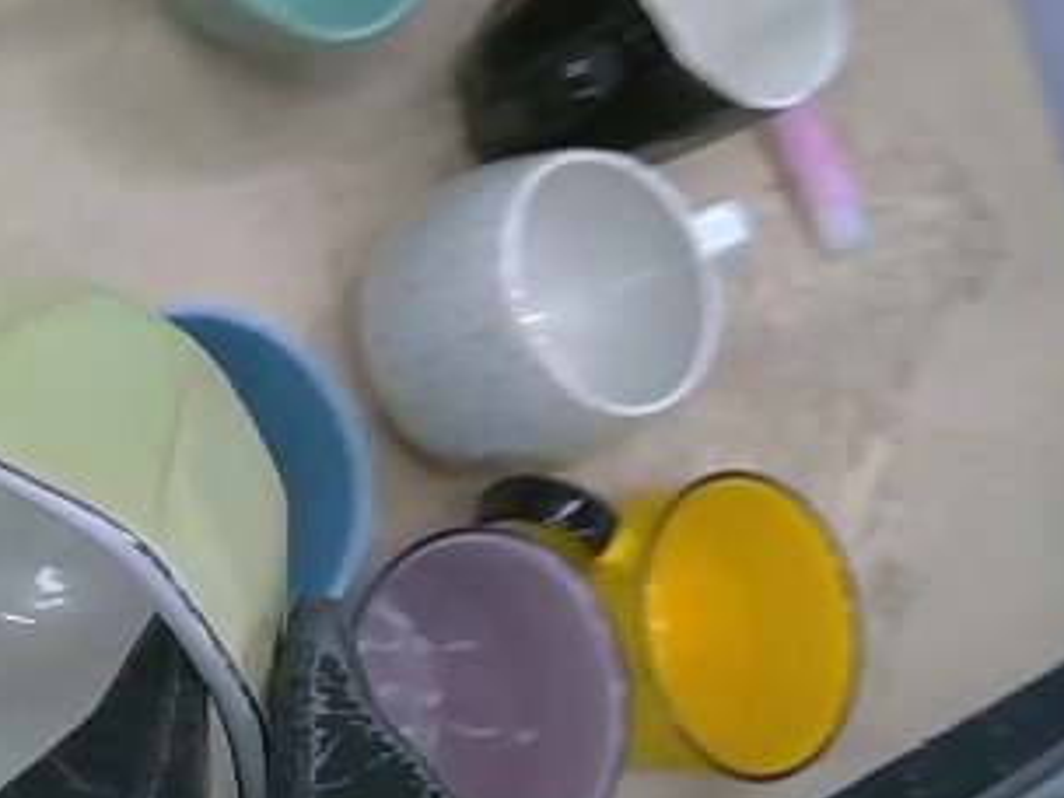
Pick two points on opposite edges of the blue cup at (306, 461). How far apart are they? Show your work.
Real span ≈ 6.4 cm
Edge pixels: (237, 310), (356, 571)
Span in the image = √((356 − 237)² + (571 − 310)²) = 287 px
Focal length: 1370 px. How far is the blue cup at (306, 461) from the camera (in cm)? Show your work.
Distance from the camera = focal length × real span / span in the image = 1370 × 6.4 / 287 = 30.6 cm
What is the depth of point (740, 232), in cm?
43.0
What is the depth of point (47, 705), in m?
0.168
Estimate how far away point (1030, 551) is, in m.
0.603
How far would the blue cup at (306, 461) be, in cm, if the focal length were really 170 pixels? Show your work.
Distance from the camera = focal length × real span / span in the image = 170 × 6.4 / 287 = 3.8 cm
